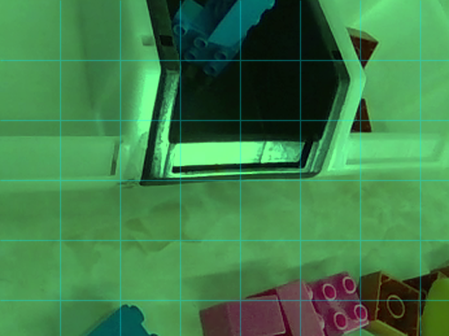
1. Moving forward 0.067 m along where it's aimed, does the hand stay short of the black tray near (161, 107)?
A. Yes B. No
A
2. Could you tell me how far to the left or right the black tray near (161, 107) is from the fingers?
0.004 m left
